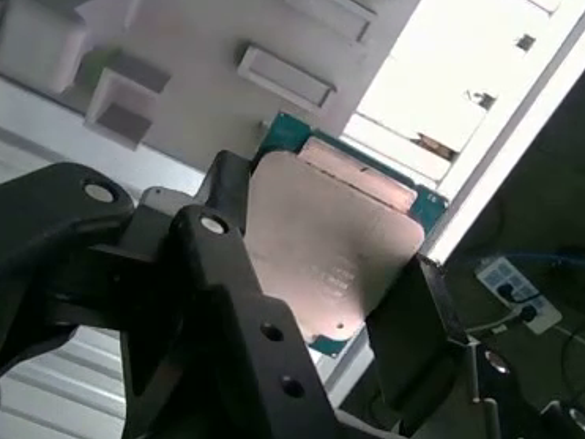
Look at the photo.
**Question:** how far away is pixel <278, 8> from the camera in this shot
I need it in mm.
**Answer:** It's about 362 mm away.

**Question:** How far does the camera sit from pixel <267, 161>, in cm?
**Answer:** Depth: 14.0 cm.

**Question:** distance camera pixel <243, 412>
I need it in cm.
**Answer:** It's 7.3 cm away.

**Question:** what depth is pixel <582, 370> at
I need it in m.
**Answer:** Pixel <582, 370> sits about 1.484 m away.

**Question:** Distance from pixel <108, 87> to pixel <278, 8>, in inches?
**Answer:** Approximately 4.2 in.

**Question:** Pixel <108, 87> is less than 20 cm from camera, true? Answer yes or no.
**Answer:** No

